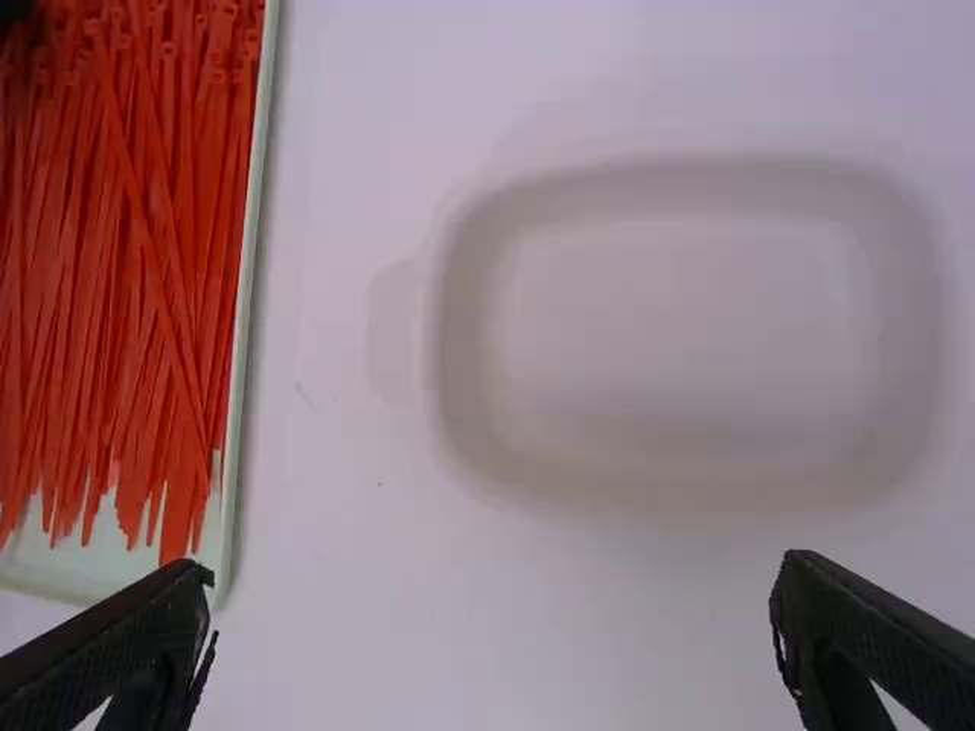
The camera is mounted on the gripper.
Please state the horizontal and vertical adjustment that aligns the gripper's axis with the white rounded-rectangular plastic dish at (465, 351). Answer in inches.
Move the gripper 0.5 in to the left and 1.4 in down.
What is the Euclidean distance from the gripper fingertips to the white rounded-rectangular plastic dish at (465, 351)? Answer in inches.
Close to 6.9 in.
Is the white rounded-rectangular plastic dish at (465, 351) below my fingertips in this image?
No.
